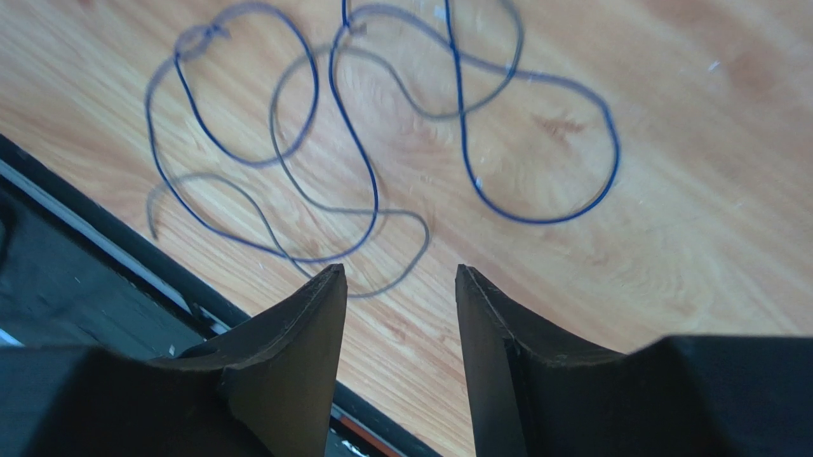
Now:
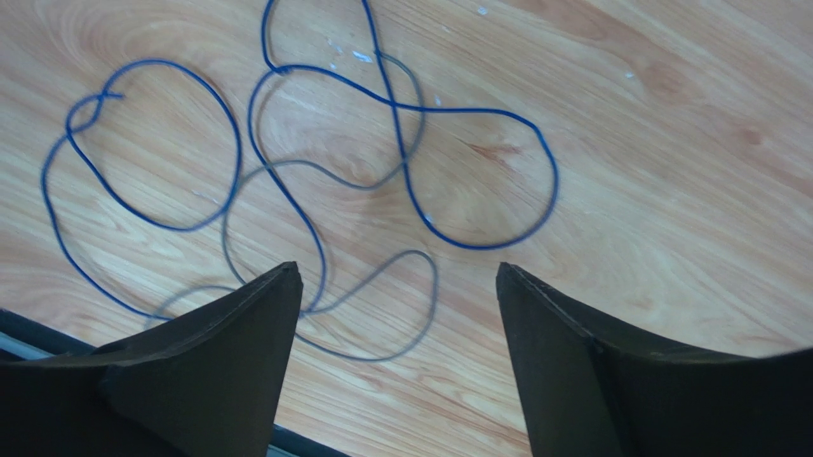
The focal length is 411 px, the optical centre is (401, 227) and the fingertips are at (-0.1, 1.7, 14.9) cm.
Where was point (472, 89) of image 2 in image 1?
[545, 59]
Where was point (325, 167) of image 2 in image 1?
[389, 118]
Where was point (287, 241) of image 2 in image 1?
[342, 183]
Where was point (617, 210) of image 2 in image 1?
[673, 205]
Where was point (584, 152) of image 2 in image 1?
[649, 139]
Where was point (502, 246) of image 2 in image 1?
[546, 223]
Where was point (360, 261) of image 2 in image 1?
[405, 213]
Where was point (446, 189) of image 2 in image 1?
[501, 156]
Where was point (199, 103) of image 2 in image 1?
[287, 43]
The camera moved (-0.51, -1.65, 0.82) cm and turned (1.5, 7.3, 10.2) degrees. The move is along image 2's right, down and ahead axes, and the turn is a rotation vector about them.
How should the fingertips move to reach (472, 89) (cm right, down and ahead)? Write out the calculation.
Match in image 1: (545, 59)
Lens distortion: small
Corrected for the turn = (545, 59) rotated by (-1.5, -7.3, -10.2) degrees = (458, 59)
Parallax in y = 59 - 89 = -30 px
Pixels from centre = 59 - 227 = -168 px
Depth = (focal length * move down - pixels from centre * move ahead) / parallax = (411 * (-1.65) - (-168) * 0.82) / (-30) = (-678.15 - (-137.76)) / (-30) = -540.39 / (-30) = 18.0 cm
Right of the camera = (x - centre x) * depth / focal length = (472 - 401) * 18.0 / 411 = 3.1 cm
Down from the camera = (y - centre y) * depth / focal length = (89 - 227) * 18.0 / 411 = -6.0 cm
From the fingertips = (right, down, depth) - fingertips = (3.1, -6.0, 18.0) - (-0.1, 1.7, 14.9) = (3.2, -7.7, 3.1) cm
Between the fingers? no
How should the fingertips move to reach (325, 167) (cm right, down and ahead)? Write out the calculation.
Match in image 1: (389, 118)
Lens distortion: small
Corrected for the turn = (389, 118) rotated by (-1.5, -7.3, -10.2) degrees = (318, 136)
Parallax in y = 136 - 167 = -31 px
Pixels from centre = 136 - 227 = -91 px
Depth = (focal length * move down - pixels from centre * move ahead) / parallax = (411 * (-1.65) - (-91) * 0.82) / (-31) = (-678.15 - (-74.62)) / (-31) = -603.53 / (-31) = 19.5 cm
Right of the camera = (x - centre x) * depth / focal length = (325 - 401) * 19.5 / 411 = -3.6 cm
Down from the camera = (y - centre y) * depth / focal length = (167 - 227) * 19.5 / 411 = -2.8 cm
From the fingertips = (right, down, depth) - fingertips = (-3.6, -2.8, 19.5) - (-0.1, 1.7, 14.9) = (-3.5, -4.5, 4.6) cm
Between the fingers? no
